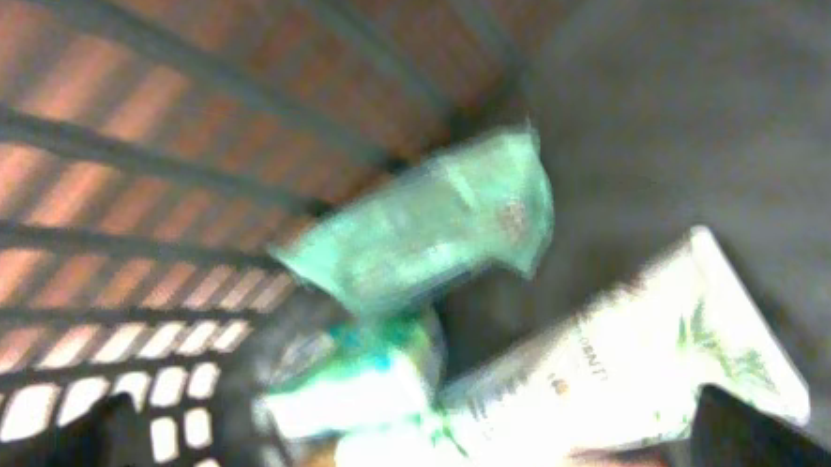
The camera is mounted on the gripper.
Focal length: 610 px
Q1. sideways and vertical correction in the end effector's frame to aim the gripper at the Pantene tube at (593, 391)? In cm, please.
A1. It's 7 cm to the right and 11 cm down in the gripper's frame.

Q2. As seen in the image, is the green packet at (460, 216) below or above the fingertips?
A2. In the image, the green packet at (460, 216) is above the fingertips.

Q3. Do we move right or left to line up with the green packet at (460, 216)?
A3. Right.

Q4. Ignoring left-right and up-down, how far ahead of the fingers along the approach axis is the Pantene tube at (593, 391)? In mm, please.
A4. Approx. 128 mm.

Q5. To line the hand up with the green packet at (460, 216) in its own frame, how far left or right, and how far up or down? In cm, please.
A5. Aligning the claw with the green packet at (460, 216) in the gripper frame takes 2 cm to the right and 4 cm down.

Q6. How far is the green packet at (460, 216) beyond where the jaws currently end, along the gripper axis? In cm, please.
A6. 16 cm forward.

